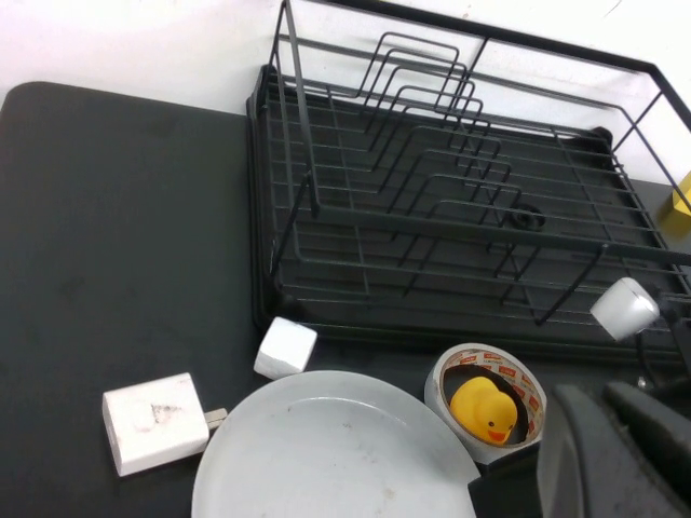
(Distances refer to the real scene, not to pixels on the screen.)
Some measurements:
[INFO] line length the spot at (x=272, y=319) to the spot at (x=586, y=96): 48.9 centimeters
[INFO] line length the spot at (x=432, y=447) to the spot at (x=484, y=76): 44.0 centimeters
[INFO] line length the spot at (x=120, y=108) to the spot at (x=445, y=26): 33.6 centimeters
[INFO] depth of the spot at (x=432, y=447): 45.9 centimeters
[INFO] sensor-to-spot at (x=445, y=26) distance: 67.1 centimeters
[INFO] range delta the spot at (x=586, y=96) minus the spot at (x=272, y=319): 26.6 centimeters
